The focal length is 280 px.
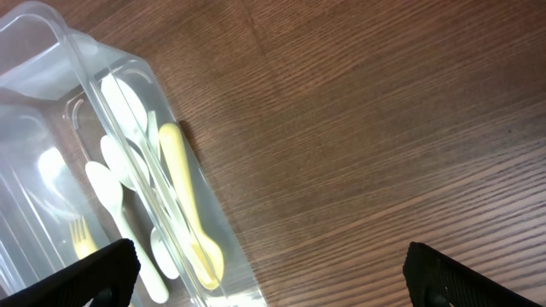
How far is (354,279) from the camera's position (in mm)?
249

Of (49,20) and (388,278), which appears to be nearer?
(49,20)

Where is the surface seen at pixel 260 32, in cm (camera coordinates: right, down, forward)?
(-0.8, -10.2, 23.5)

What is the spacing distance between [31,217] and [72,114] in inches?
5.24

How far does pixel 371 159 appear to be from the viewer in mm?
233

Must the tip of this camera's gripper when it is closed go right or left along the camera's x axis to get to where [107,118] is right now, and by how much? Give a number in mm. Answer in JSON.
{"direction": "left", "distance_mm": 99}

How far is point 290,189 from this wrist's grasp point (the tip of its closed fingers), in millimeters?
155

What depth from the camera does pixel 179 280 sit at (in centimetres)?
27.8

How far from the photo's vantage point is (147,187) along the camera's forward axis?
23.3 centimetres

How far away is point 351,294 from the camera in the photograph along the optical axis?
25.2 cm

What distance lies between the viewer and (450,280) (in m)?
0.072

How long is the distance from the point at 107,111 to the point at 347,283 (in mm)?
238

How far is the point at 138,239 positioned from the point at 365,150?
0.762 ft

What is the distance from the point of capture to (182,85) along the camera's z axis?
254 millimetres

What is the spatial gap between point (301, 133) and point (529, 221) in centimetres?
19.3

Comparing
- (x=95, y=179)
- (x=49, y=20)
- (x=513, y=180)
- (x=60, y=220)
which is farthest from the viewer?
(x=60, y=220)

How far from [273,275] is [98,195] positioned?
187mm

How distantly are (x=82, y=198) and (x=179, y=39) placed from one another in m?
0.194

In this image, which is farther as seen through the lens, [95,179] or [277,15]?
[95,179]

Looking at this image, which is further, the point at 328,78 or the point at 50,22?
the point at 328,78

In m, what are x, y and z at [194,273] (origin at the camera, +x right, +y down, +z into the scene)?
(-0.071, 0.114, 0.260)

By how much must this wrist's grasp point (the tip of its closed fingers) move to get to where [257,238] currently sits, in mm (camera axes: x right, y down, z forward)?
(-12, 46, 166)

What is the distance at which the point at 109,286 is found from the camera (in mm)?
80

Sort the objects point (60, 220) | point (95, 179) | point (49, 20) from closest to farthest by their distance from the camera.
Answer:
point (49, 20) < point (95, 179) < point (60, 220)

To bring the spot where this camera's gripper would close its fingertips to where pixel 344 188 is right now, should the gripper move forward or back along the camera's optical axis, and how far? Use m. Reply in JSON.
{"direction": "forward", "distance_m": 0.145}

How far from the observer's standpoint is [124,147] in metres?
0.176

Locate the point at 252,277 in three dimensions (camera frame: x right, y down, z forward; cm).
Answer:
(-1.8, 12.1, 26.7)
